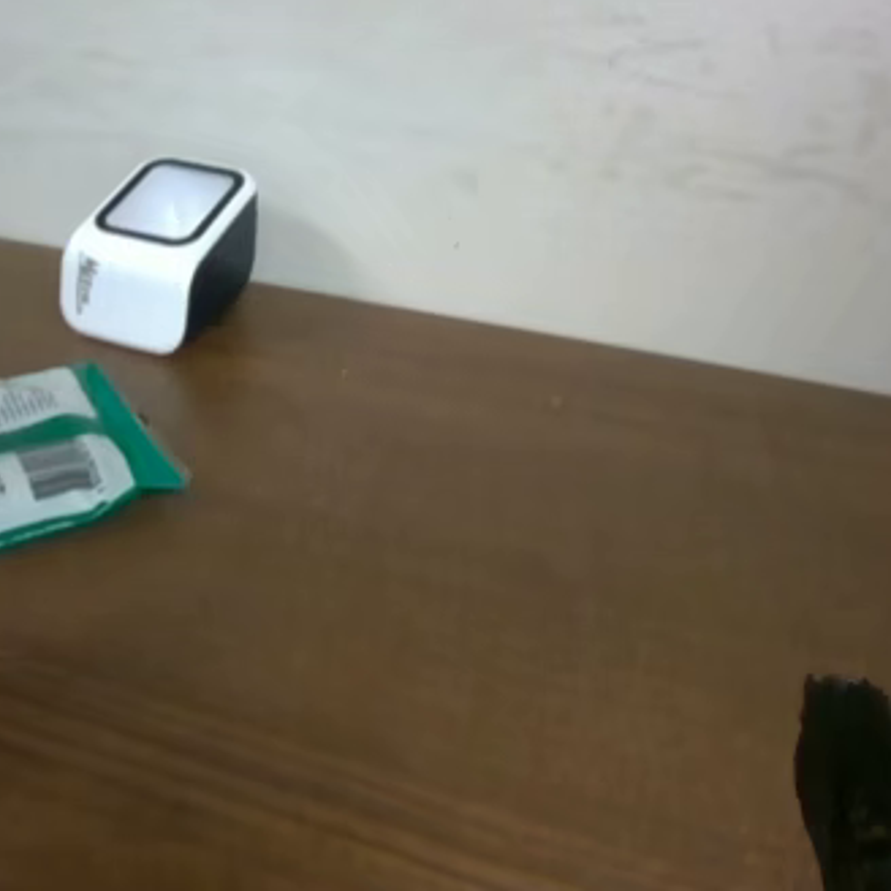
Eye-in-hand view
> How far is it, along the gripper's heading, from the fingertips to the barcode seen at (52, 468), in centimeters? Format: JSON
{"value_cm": 27.6}
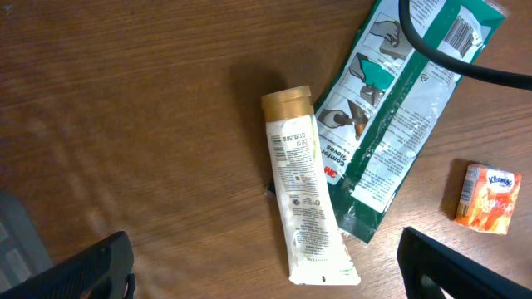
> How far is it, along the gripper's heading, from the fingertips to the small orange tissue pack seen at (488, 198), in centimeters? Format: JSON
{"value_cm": 18.5}
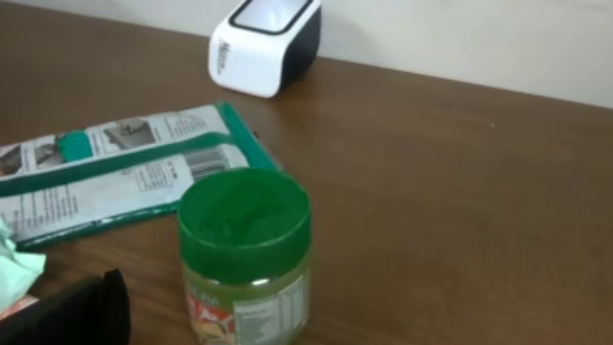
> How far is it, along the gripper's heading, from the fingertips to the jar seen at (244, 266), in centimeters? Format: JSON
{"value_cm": 11.5}
